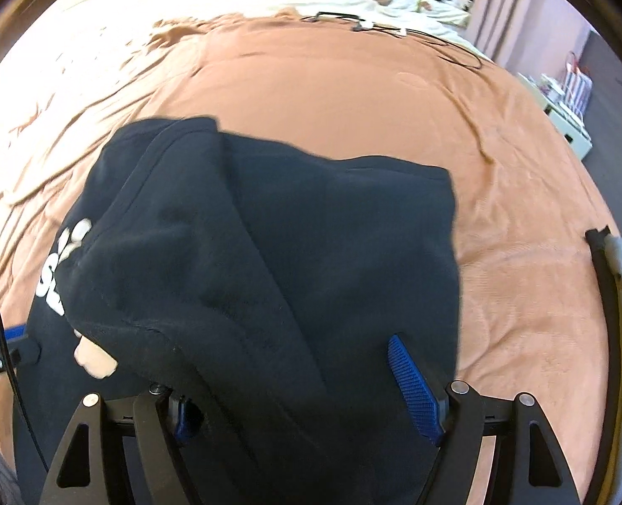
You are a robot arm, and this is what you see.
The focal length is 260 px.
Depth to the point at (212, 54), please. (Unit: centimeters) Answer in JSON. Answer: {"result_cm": 38.3}
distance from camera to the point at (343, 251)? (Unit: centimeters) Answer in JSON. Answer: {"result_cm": 15.2}
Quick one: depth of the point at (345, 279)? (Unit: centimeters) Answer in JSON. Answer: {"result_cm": 14.3}
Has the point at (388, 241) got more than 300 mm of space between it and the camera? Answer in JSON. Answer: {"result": false}
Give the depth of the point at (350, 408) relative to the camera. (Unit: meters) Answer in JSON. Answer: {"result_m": 0.115}
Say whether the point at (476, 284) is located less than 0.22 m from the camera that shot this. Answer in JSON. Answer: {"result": true}
